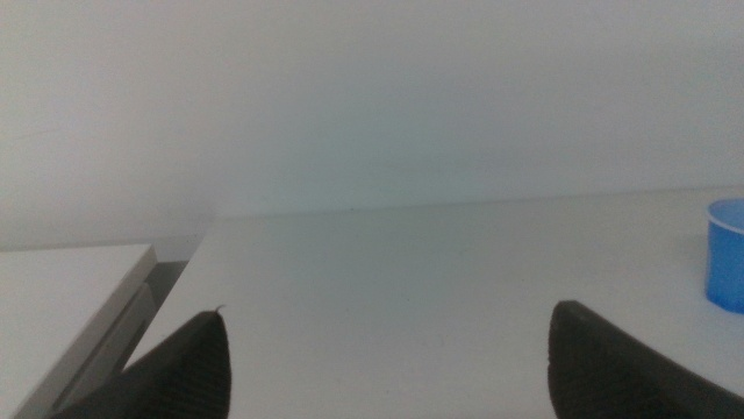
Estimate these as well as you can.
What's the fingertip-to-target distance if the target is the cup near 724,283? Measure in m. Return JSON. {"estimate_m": 0.40}
